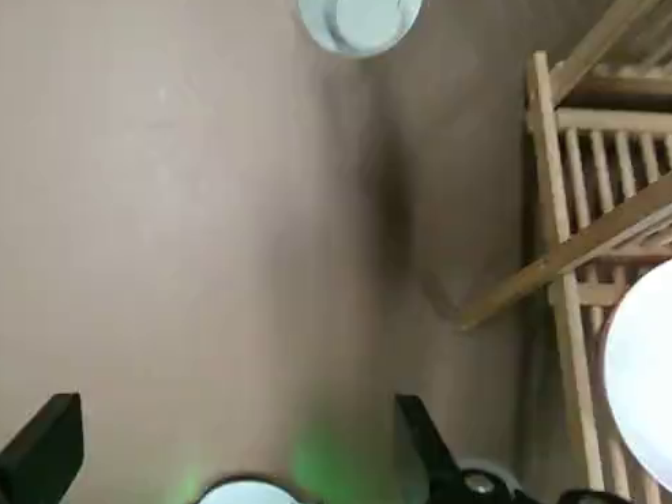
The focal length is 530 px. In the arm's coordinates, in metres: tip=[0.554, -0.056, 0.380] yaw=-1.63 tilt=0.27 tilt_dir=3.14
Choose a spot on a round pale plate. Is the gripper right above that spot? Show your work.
Round pale plate: at (652, 364)
Spot straight below the gripper: (259, 130)
Error right in the picture: about 0.296 m
Error up in the picture: about -0.140 m
Picture right, in the arm's axes = (cos(yaw), sin(yaw)) = (cos(-1.63), sin(-1.63)) = (-0.059, -0.998)
Picture up, in the arm's axes = (-sin(yaw), cos(yaw)) = (0.998, -0.059)
Move = error right * picture right + error up * picture up = 0.296 * (-0.059, -0.998) + (-0.140) * (0.998, -0.059) = (-0.157, -0.287) m
Target = tip + move = (0.554, -0.056) + (-0.157, -0.287) = (0.397, -0.343) m
Distance to move = sqrt((-0.157)^2 + (-0.287)^2) = 0.327 m
Lined up (within 0.02 m)? 0.327 >= 0.02, so no
